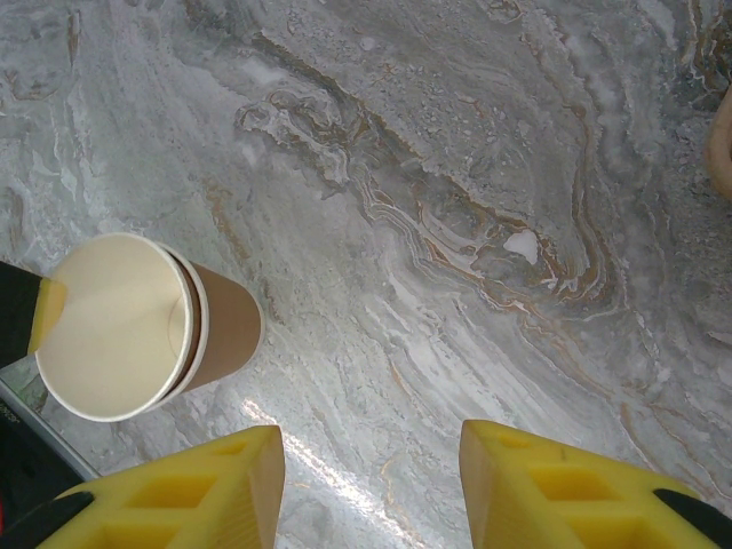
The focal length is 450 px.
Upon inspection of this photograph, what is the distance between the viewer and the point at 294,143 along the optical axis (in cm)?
31.8

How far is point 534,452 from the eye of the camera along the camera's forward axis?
75 mm

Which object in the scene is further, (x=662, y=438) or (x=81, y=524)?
(x=662, y=438)

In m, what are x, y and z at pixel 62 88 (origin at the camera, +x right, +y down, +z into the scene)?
(-0.259, -0.158, 0.375)

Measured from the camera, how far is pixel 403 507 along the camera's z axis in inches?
10.58

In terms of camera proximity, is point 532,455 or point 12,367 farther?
point 12,367

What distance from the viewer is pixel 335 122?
0.313 m

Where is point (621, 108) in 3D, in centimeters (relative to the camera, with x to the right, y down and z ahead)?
(15.5, -10.2, 27.1)

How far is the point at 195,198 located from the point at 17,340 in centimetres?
16.8

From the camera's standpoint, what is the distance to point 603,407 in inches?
9.90

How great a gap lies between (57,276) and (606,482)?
0.809ft

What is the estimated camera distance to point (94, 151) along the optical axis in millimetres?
358

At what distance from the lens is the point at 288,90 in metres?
0.325

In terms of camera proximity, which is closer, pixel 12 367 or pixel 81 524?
pixel 81 524

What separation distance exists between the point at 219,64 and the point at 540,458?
36.0 cm

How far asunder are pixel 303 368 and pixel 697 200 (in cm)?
25.7

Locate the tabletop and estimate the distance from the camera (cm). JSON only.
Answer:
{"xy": [480, 172], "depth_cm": 28.5}

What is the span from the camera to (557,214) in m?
0.271
